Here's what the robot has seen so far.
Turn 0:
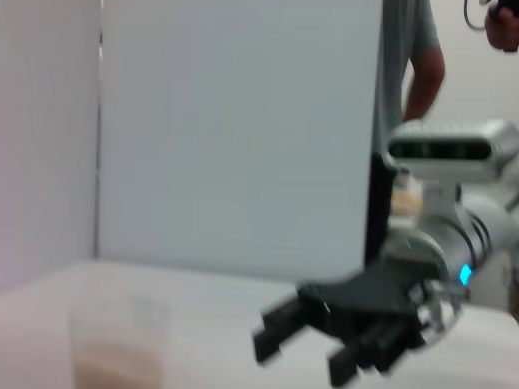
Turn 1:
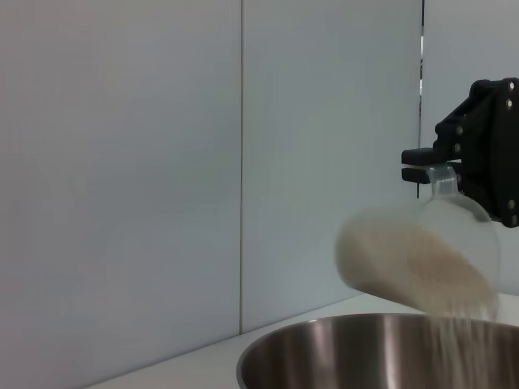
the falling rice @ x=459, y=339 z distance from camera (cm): 42
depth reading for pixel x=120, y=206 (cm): 56
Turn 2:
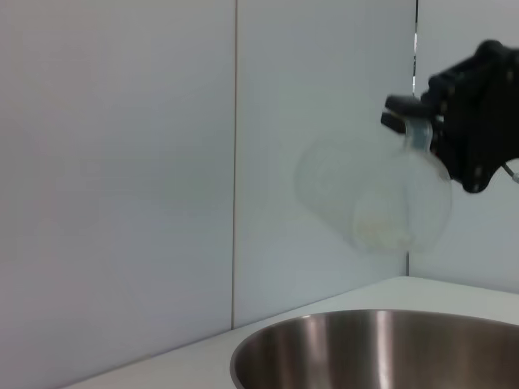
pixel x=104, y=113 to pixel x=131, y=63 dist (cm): 5
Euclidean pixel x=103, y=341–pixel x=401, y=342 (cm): 27
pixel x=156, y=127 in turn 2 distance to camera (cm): 59
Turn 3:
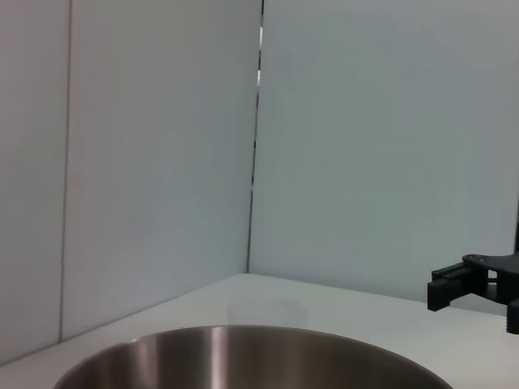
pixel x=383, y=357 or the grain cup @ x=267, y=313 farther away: grain cup @ x=267, y=313
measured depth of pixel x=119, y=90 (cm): 68
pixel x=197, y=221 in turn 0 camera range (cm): 87
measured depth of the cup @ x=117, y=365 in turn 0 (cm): 37
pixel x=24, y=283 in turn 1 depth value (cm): 50
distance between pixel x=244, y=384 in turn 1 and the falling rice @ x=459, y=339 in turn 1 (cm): 18
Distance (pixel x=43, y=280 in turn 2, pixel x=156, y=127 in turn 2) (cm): 17
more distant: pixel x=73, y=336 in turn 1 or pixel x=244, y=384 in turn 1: pixel x=73, y=336 in turn 1
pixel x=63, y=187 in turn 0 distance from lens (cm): 83
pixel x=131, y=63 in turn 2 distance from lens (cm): 56
